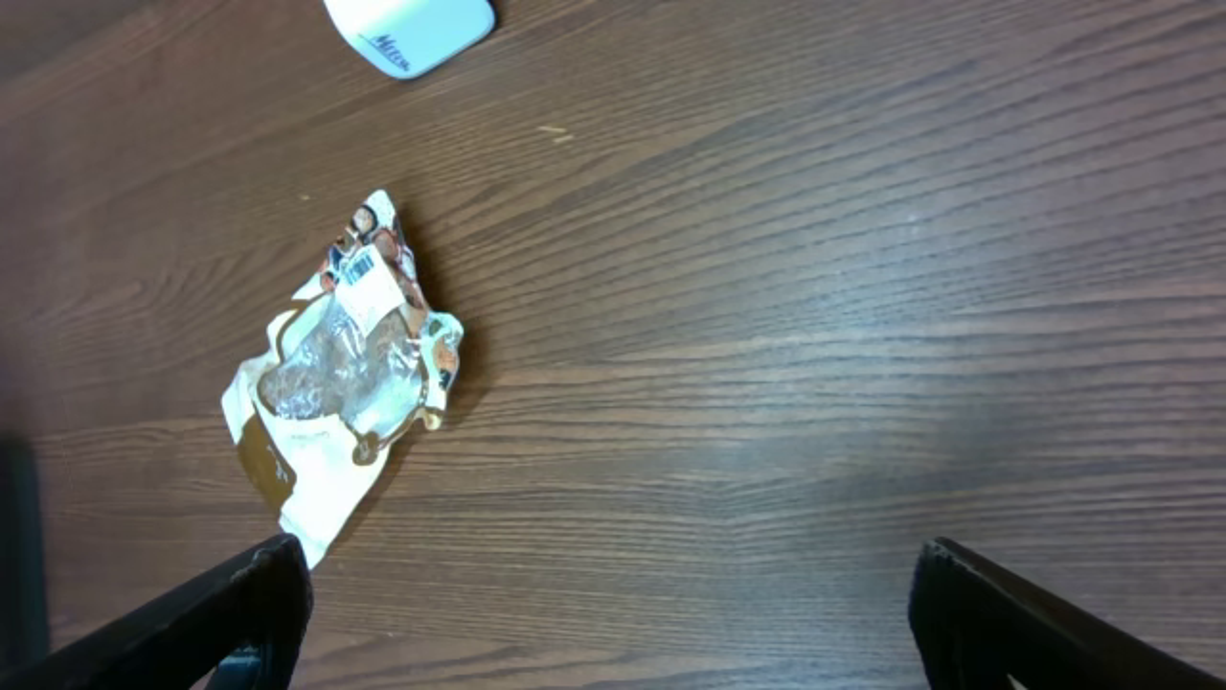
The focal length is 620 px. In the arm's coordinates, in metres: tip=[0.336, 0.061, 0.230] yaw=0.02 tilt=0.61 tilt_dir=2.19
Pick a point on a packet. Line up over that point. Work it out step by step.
Packet: at (351, 376)
Where the gripper would land: (784, 440)
Error right in the image ≈ -0.265 m
Error up in the image ≈ 0.033 m
Image right, in the arm's axes = (cos(yaw), sin(yaw)) = (cos(0.02), sin(0.02)) = (1.000, 0.020)
Image up, in the arm's axes = (-sin(yaw), cos(yaw)) = (-0.020, 1.000)
Move = error right × image right + error up × image up = -0.265 × (1.000, 0.020) + 0.033 × (-0.020, 1.000) = (-0.266, 0.028) m
Target = tip + move = (0.336, 0.061) + (-0.266, 0.028) = (0.070, 0.089) m
Distance to move = √((-0.266)² + 0.028²) = 0.267 m
Lined up before moving (within 0.02 m)? 0.267 ≥ 0.02, so no
